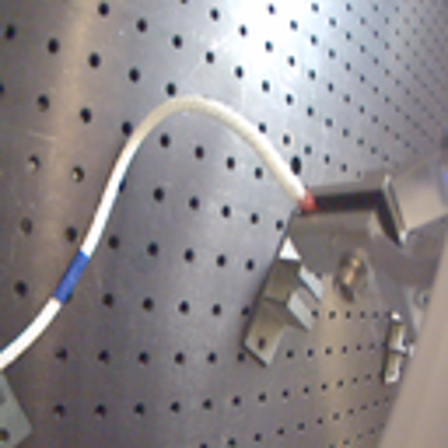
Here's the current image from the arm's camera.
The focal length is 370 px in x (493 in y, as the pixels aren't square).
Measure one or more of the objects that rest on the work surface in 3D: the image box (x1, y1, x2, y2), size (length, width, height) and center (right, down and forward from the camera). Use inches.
1. metal clip bracket: [245, 238, 322, 364], [2.6, 1.4, 1.1], [1.7, 1.8, 10.0] in

